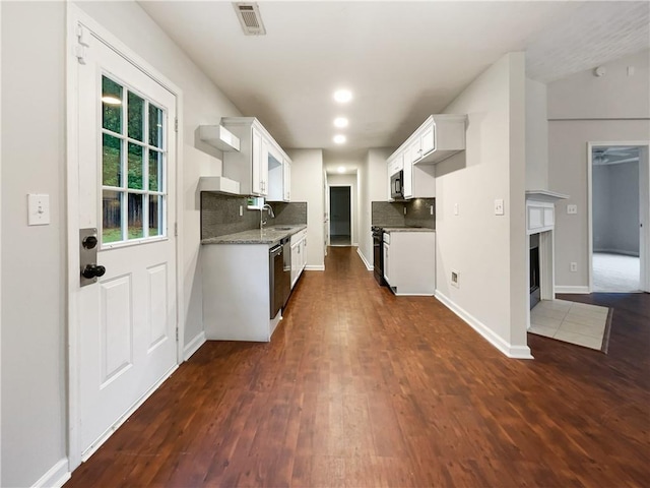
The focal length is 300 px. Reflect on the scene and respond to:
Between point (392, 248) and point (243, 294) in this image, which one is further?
point (392, 248)

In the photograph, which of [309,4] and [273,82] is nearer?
[309,4]

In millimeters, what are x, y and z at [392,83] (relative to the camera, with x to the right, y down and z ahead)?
(697, -1651, 3074)

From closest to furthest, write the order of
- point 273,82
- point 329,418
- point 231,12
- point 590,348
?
1. point 329,418
2. point 231,12
3. point 590,348
4. point 273,82

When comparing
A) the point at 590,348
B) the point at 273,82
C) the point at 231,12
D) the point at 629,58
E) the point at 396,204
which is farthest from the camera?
the point at 396,204

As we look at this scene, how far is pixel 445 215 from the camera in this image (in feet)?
12.4

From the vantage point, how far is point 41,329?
3.92ft

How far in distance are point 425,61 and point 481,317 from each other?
240 centimetres

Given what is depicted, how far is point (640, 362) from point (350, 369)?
220cm

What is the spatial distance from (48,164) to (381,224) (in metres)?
5.40

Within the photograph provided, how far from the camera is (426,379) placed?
6.67 ft

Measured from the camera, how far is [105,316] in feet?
5.01

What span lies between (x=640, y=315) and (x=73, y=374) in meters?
5.03

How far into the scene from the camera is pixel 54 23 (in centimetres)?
124

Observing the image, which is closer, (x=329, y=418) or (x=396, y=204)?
(x=329, y=418)

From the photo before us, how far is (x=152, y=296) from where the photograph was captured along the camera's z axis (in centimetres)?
193

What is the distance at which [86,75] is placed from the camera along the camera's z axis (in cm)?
140

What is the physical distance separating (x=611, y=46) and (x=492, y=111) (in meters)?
1.25

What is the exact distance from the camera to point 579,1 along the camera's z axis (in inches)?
75.1

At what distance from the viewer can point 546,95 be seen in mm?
3908

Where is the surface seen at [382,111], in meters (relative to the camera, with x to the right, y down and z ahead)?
(0.75, -1.74, 3.92)

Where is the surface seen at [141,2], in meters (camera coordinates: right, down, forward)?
(-1.12, -1.47, 1.81)

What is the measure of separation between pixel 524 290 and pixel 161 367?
2819 mm
